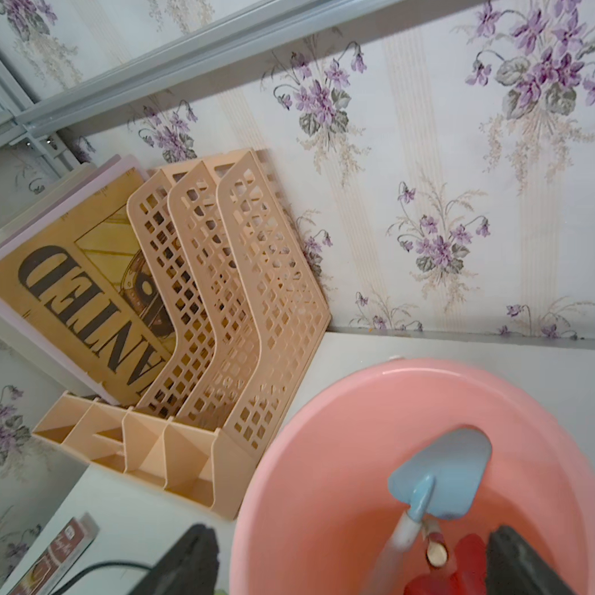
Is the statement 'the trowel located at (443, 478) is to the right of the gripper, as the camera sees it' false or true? true
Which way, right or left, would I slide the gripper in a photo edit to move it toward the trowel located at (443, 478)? right
